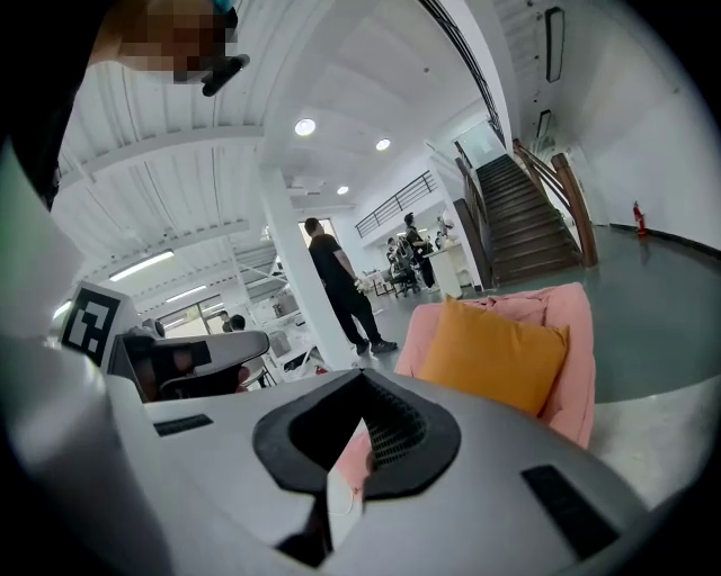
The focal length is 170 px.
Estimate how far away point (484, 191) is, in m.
3.328
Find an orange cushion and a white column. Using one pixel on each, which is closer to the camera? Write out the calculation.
Orange cushion: pixel (487, 354), depth ≈ 35.3 cm
White column: pixel (299, 267), depth ≈ 155.6 cm
Comparison: 35.3 < 155.6
Answer: orange cushion
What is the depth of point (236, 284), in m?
4.937
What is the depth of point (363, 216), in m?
7.913
